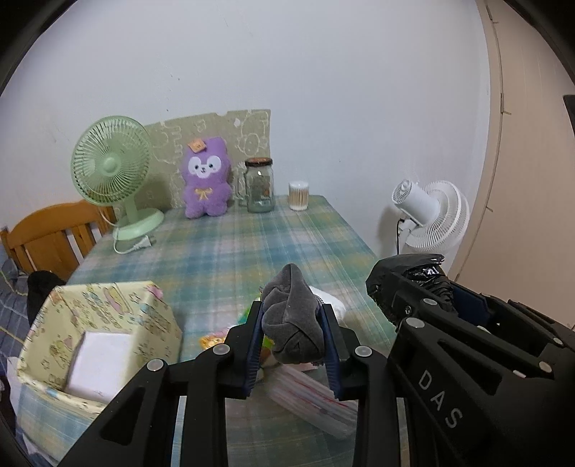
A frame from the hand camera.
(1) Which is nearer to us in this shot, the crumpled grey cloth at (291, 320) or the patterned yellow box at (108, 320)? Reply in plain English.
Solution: Of the crumpled grey cloth at (291, 320) and the patterned yellow box at (108, 320), the lower depth value goes to the crumpled grey cloth.
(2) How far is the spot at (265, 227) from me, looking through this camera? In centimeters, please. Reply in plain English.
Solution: Seen from the camera, the spot at (265, 227) lies at a depth of 51.5 cm.
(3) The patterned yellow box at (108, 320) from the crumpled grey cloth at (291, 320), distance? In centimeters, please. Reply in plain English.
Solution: From the patterned yellow box at (108, 320) to the crumpled grey cloth at (291, 320) it is 27.8 cm.
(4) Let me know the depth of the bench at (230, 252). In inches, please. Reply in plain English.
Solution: In this image, the depth of the bench at (230, 252) is roughly 16.9 in.
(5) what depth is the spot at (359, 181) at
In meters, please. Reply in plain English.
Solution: Seen from the camera, the spot at (359, 181) lies at a depth of 0.722 m.
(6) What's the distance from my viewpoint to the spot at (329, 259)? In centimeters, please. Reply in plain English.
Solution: The spot at (329, 259) is at a depth of 41.2 cm.
